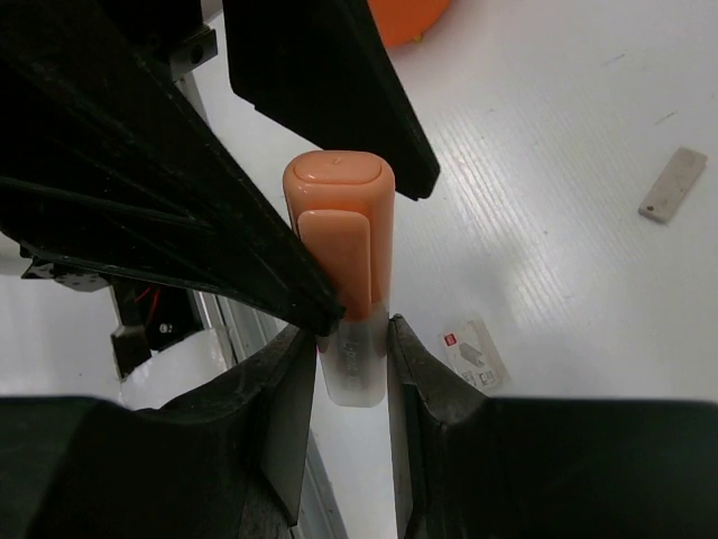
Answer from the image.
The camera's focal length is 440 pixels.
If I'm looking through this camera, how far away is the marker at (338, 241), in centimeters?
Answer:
10 cm from the camera.
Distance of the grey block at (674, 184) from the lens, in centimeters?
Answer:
Close to 32 cm.
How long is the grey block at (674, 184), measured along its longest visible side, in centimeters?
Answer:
close to 6 cm
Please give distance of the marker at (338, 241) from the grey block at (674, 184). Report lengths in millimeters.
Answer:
About 328 mm, straight-line.
